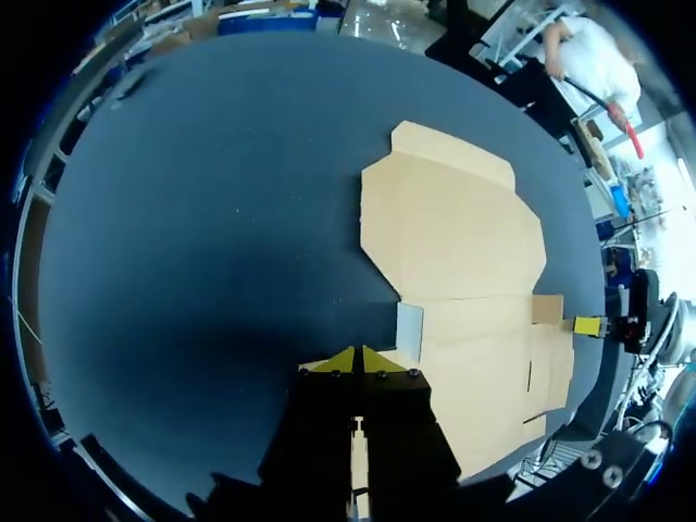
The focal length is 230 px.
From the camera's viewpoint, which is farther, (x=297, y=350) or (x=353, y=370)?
(x=297, y=350)

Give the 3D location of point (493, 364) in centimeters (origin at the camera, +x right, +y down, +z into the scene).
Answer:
(14.5, 10.3, 19.9)

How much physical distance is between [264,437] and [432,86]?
1.539ft

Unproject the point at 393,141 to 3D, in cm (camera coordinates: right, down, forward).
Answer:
(3.6, -12.8, 20.4)

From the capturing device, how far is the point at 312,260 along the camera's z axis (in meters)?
0.169

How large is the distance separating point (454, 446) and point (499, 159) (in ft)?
1.188

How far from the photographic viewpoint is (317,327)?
0.162m

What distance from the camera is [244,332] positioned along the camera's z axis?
0.147 m

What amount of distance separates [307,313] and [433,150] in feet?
0.686

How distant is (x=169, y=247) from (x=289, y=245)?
106mm

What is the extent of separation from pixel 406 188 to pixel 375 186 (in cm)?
3.1

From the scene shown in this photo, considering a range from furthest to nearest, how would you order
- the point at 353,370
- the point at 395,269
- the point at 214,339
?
the point at 395,269 > the point at 214,339 > the point at 353,370

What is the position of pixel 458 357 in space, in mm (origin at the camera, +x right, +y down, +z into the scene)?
(94, 83, 189)

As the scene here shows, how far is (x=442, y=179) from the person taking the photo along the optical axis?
0.707 feet

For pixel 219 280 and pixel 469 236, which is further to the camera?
pixel 469 236

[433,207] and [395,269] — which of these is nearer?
[395,269]

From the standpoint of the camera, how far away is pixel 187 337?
0.134 meters

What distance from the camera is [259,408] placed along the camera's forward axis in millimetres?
139

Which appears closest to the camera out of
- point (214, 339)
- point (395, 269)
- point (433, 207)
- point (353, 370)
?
point (353, 370)

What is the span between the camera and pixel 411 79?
0.244 metres

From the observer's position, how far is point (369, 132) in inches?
8.00

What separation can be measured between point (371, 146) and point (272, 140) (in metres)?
0.095

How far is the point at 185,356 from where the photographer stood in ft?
0.427
